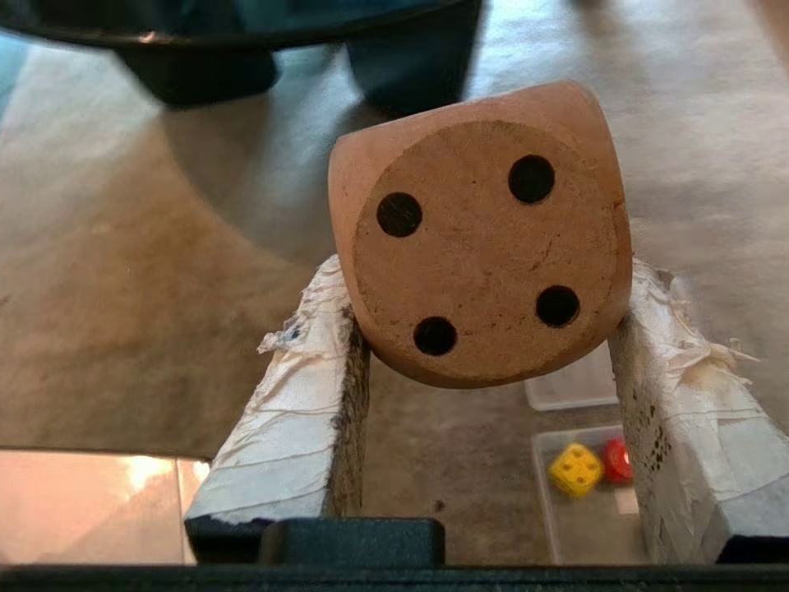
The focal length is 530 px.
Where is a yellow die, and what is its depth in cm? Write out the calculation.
Location: (574, 471)
Endpoints: (560, 488), (592, 453)
Size in pixels = sqrt((592 - 560)**2 + (488 - 453)**2) = 47 px
Real size ~ 6.2 cm
Distance = focal length * real size / size in pixels = 530 * 6.2 / 47 = 69.9 cm
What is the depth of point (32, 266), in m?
0.855
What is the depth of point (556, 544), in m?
0.677
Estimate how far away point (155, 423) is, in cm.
74.6
